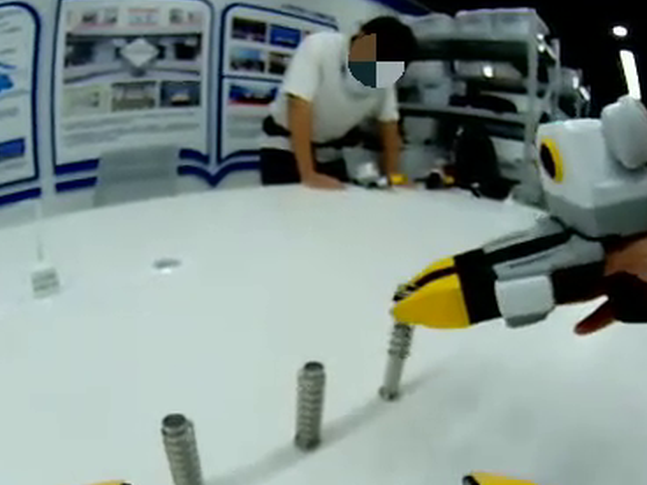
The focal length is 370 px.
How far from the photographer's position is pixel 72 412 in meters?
0.197

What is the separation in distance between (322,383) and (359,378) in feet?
0.311

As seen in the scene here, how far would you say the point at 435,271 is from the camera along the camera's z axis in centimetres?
24.3

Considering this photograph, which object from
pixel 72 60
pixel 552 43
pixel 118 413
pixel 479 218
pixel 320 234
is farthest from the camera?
pixel 552 43

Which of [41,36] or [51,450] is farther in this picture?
[41,36]

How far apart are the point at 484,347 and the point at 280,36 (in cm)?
259.3

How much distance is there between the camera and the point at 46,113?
1522 mm

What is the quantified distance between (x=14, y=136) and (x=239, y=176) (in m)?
1.491

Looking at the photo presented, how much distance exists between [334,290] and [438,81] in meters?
2.597

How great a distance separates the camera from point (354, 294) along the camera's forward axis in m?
0.429

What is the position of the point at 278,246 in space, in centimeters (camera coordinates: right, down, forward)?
(-7.1, 0.6, 58.8)

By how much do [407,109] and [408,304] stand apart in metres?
2.798

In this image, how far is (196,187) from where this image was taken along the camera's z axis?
7.506ft

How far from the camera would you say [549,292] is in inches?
6.61

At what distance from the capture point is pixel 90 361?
258mm

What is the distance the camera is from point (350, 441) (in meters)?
0.207

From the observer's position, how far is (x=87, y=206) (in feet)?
6.029

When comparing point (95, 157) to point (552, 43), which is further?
point (552, 43)

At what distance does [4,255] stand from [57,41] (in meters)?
1.695

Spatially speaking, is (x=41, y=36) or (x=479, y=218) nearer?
(x=479, y=218)

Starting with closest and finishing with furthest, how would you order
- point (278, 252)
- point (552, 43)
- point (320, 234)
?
point (278, 252)
point (320, 234)
point (552, 43)

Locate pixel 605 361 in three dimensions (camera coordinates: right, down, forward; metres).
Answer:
(0.321, 0.112, 0.314)

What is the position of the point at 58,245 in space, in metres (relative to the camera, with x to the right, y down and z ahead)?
(-0.485, -0.016, 0.566)
